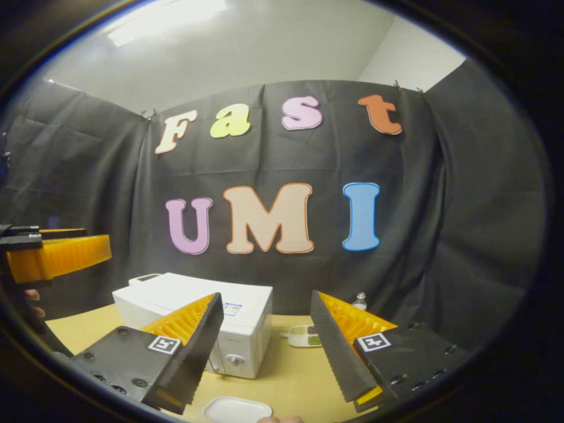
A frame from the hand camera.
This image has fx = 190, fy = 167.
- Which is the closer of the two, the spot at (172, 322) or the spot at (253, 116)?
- the spot at (172, 322)
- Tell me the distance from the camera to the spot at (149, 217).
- 84.5 centimetres
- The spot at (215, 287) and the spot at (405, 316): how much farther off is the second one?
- 12.0 centimetres
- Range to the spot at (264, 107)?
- 77.9 centimetres
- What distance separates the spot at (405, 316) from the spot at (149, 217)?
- 144.7 centimetres
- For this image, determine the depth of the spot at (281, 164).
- 75.5 centimetres
